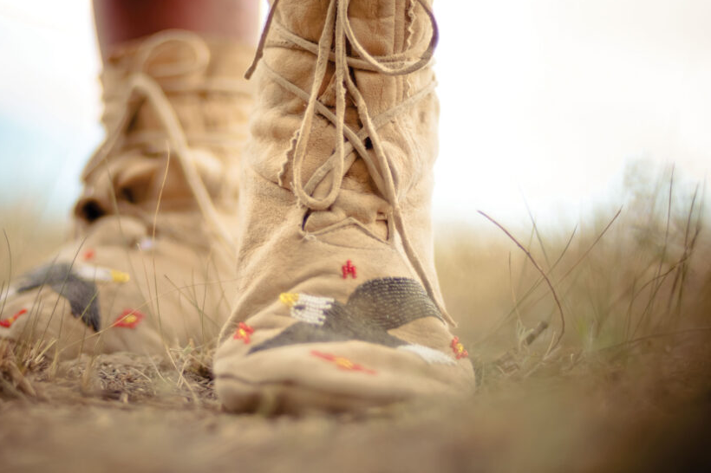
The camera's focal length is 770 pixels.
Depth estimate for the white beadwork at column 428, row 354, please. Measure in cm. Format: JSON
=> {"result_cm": 29.9}
